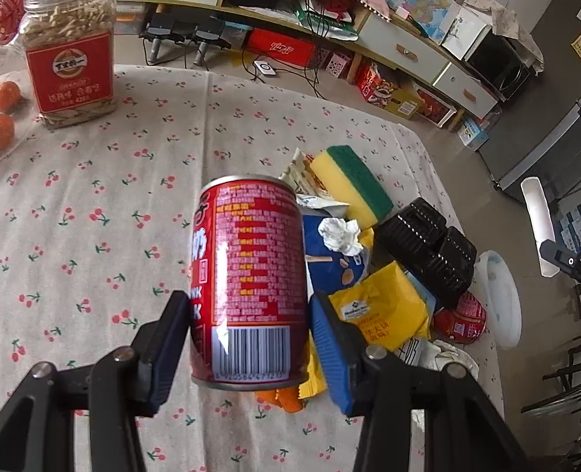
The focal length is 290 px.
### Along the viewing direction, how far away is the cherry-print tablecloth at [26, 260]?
14.8 cm

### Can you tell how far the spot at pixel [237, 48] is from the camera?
95.1 cm

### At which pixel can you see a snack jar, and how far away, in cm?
[71, 48], 14.6 cm

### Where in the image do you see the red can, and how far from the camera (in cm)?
[248, 278], 10.2 cm

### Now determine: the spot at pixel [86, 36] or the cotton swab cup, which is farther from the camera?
no cotton swab cup in view

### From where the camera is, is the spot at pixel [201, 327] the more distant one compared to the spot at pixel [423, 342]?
no

